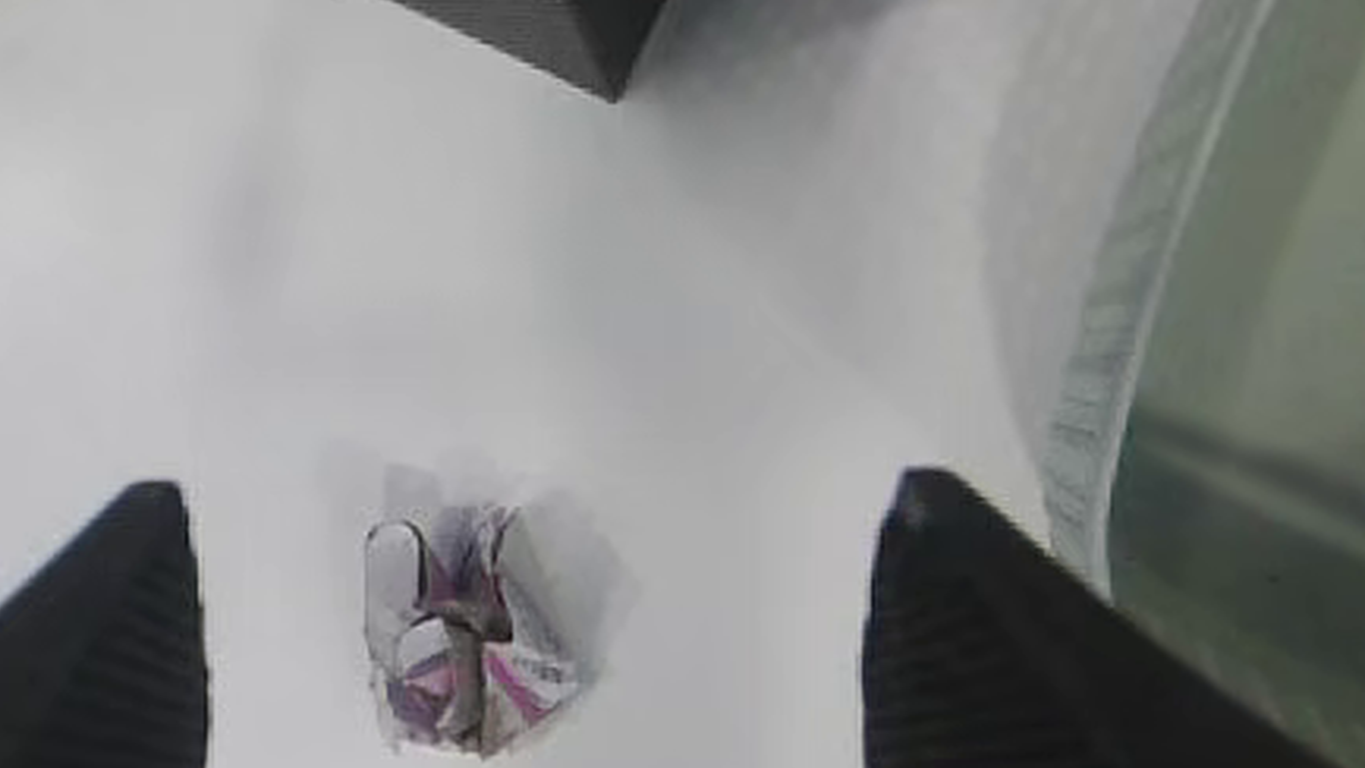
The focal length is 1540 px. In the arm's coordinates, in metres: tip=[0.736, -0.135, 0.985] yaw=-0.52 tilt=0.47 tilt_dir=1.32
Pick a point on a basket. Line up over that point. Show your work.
Basket: pixel (1322, 442)
Where the gripper would land: (632, 345)
Error right in the image ~ 0.131 m
Error up in the image ~ -0.017 m
Image right, in the arm's axes = (cos(yaw), sin(yaw)) = (cos(-0.52), sin(-0.52)) = (0.868, -0.497)
Image up, in the arm's axes = (-sin(yaw), cos(yaw)) = (0.497, 0.868)
Move = error right * image right + error up * image up = 0.131 * (0.868, -0.497) + (-0.017) * (0.497, 0.868) = (0.105, -0.080) m
Goal = tip + move = (0.736, -0.135) + (0.105, -0.080) = (0.841, -0.215) m
Length of the move = sqrt(0.105**2 + (-0.080)**2) = 0.132 m
Already lined up (within 0.02 m)? 0.132 >= 0.02, so no
